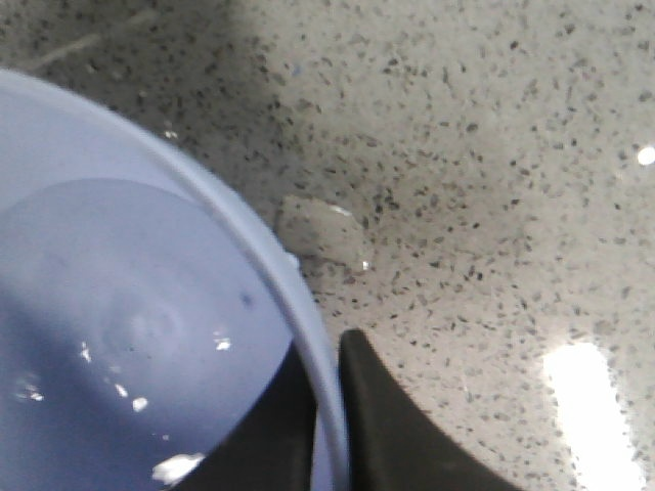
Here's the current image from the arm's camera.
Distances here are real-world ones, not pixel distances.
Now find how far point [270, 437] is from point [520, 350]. About 0.098m
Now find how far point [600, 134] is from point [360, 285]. About 0.079m
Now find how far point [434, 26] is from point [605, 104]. About 0.052m
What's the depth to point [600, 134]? About 0.140m
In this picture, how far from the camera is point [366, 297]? About 0.151m
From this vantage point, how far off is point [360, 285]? About 0.151m
